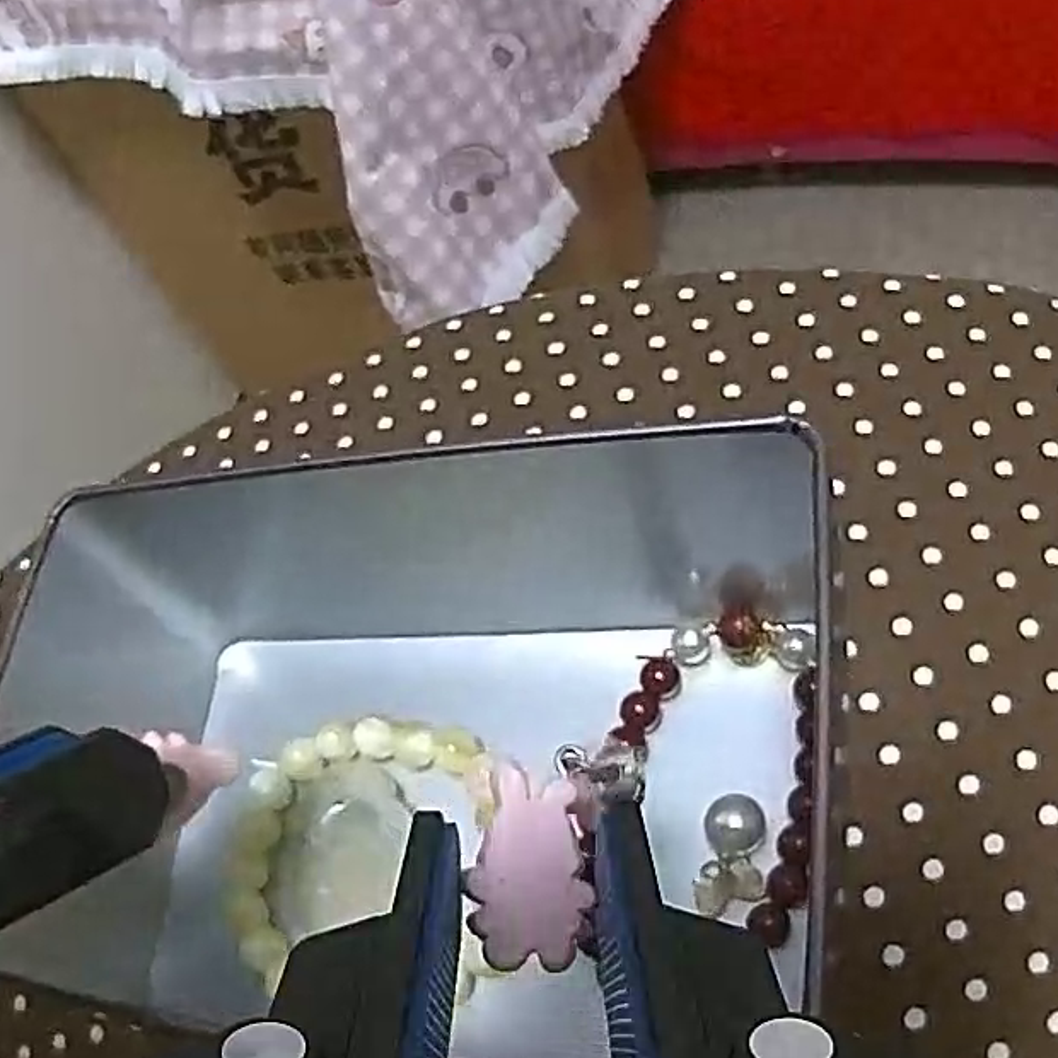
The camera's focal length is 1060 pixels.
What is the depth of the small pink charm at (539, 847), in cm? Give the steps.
Actual size ≈ 2.4 cm
Endpoints: (510, 970), (555, 781)
Size in pixels = √((555 − 510)² + (970 − 781)²) = 194 px
Depth = focal length × actual size ÷ size in pixels = 1060 × 2.4 ÷ 194 = 13.1 cm
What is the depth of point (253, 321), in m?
1.114
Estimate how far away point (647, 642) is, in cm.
21.4
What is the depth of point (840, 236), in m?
1.194
